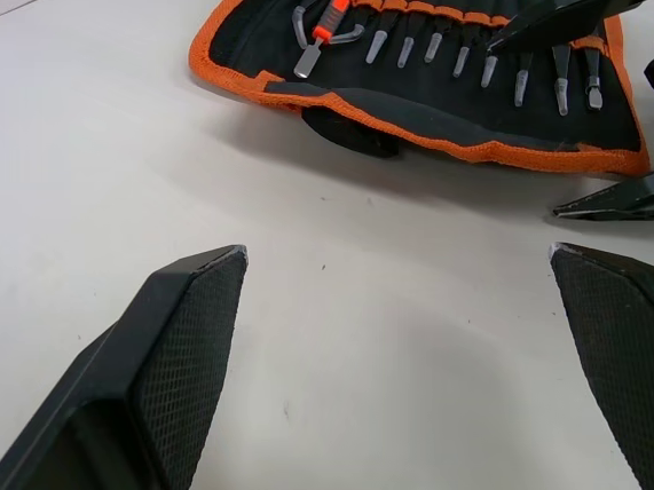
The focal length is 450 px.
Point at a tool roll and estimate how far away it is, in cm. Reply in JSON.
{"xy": [351, 37], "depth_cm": 23.4}
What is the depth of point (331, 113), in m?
0.185
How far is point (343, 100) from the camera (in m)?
0.168
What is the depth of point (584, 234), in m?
0.176
